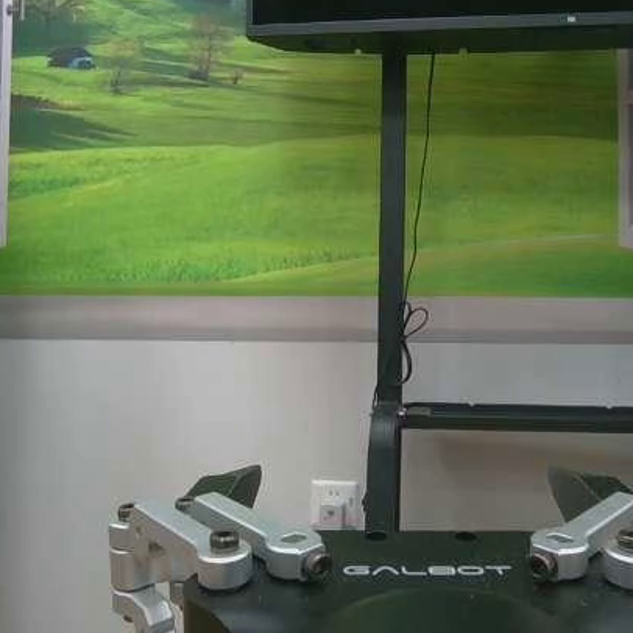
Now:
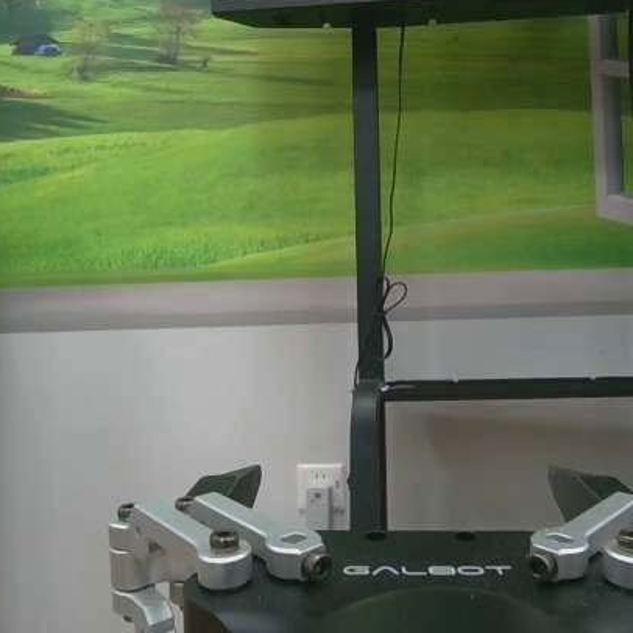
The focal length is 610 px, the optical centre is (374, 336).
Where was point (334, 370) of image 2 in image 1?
[352, 388]
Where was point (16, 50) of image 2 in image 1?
[51, 62]
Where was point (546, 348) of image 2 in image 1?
[563, 375]
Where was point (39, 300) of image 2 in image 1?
[65, 308]
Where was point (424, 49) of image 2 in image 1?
[452, 72]
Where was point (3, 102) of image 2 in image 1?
[37, 112]
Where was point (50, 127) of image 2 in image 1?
[81, 138]
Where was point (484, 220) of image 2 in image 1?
[505, 246]
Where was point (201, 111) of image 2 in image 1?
[230, 128]
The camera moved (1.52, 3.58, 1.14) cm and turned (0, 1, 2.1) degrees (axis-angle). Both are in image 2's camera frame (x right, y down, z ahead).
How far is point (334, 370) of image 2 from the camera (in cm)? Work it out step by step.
In image 1: (352, 388)
Lens distortion: small
Without the rotation = (352, 388) rotated by (0, -1, -2.1) degrees = (343, 389)
Parallax in y = 389 - 370 = 19 px
Pixels from centre = 389 - 336 = 53 px
Depth = (focal length * move down - pixels from centre * move ahead) / parallax = (610 * 3.58 - 53 * 1.14) / 19 = (2183.8 - 60.42) / 19 = 2123.38 / 19 = 111.8 cm
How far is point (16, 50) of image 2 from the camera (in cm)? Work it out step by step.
In image 1: (51, 62)
Lens distortion: small
Without the rotation = (51, 62) rotated by (0, -1, -2.1) degrees = (27, 72)
Parallax in y = 72 - 50 = 22 px
Pixels from centre = 72 - 336 = -264 px
Depth = (focal length * move down - pixels from centre * move ahead) / parallax = (610 * 3.58 - (-264) * 1.14) / 22 = (2183.8 - (-300.96)) / 22 = 2484.76 / 22 = 112.9 cm
